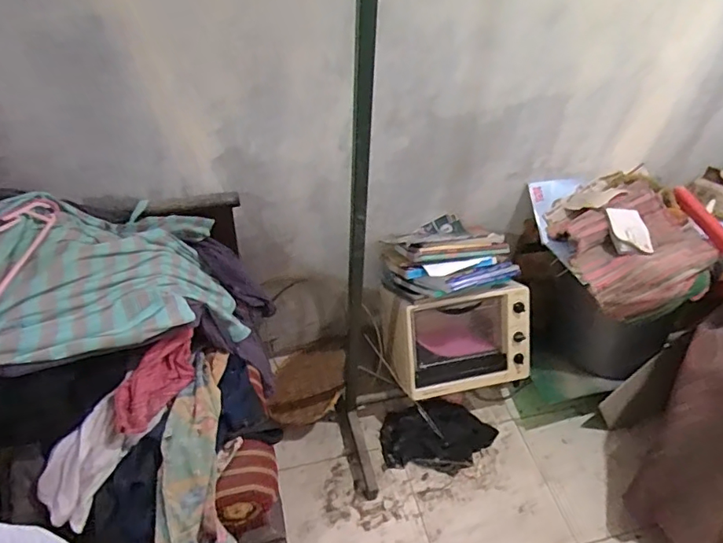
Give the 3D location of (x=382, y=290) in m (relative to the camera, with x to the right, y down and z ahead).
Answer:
(0.066, 0.061, 1.619)

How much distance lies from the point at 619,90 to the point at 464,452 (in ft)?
3.821

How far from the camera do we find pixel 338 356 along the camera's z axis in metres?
1.790

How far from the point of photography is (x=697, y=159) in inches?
69.65

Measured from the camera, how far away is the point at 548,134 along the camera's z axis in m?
1.494

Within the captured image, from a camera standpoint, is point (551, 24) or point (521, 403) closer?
point (551, 24)

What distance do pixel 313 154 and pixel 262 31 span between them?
1.097 ft

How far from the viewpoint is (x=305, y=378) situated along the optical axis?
69.37 inches

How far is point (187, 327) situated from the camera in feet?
3.322

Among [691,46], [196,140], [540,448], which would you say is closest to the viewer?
[196,140]

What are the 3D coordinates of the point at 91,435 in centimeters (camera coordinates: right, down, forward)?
(-50.3, 30.5, 95.5)

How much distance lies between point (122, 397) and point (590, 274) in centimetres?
122.4

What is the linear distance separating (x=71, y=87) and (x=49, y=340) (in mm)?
565

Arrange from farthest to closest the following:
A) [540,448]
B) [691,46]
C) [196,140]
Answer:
[540,448] > [691,46] > [196,140]

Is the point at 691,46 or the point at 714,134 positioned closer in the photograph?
the point at 691,46

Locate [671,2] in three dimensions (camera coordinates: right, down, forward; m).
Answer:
(0.797, -0.690, 1.319)

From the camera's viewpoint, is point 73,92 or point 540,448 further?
point 540,448

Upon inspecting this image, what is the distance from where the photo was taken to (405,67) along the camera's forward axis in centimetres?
120.2

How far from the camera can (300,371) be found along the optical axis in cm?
178.5

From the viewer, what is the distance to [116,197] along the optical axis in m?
1.277

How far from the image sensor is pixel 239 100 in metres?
1.219

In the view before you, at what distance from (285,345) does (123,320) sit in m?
0.934

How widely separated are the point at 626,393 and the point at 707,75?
1002 mm
